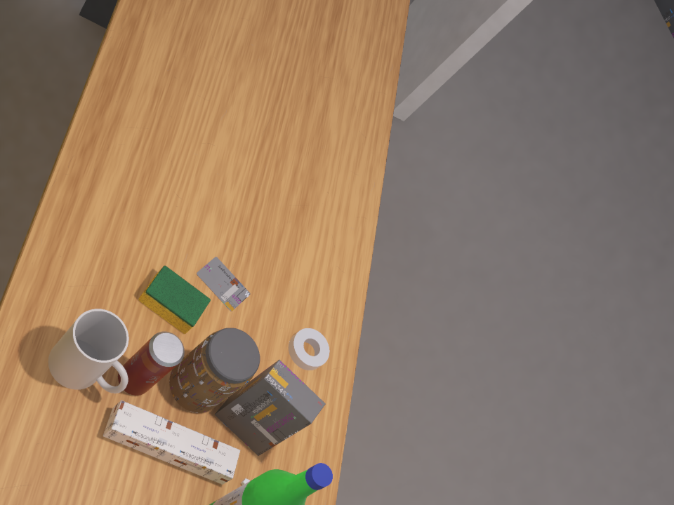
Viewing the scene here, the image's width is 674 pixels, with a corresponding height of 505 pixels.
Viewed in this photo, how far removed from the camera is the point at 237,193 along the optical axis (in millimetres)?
1767

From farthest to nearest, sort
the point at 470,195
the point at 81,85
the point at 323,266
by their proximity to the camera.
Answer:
the point at 470,195
the point at 81,85
the point at 323,266

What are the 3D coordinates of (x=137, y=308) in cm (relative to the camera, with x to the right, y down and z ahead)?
(-31.1, 8.8, 156.5)

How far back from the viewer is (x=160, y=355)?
4.587ft

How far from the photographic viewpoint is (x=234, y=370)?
143.7cm

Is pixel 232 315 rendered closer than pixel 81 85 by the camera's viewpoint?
Yes

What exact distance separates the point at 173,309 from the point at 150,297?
4.0 cm

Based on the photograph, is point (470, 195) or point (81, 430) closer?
point (81, 430)

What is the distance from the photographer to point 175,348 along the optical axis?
141.5 centimetres

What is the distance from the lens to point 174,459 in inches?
57.73

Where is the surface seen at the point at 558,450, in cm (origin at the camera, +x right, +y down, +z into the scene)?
(65.1, 58.3, 295.9)

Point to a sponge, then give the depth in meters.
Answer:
[175,299], 1.563 meters

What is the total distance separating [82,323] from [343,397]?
0.479 metres

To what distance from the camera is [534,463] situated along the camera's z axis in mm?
2888

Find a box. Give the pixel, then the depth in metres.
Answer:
(270, 408), 1.465 metres

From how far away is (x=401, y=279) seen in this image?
2.932m

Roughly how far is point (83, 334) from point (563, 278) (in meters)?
2.146

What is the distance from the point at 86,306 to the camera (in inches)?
59.91

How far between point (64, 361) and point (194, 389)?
7.58 inches
